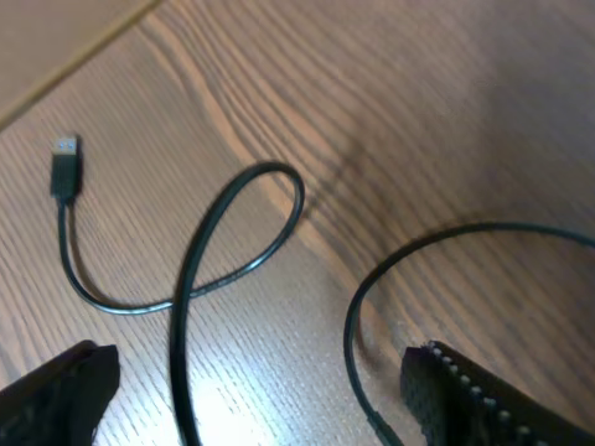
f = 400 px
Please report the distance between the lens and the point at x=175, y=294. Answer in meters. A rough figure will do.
0.23 meters
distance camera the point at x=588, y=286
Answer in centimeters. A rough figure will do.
21 centimeters
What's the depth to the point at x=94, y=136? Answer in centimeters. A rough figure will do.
25 centimeters
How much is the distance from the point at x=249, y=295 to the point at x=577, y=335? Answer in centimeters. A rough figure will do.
16 centimeters
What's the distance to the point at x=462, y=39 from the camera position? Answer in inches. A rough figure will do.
9 inches
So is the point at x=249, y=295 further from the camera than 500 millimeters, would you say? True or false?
false
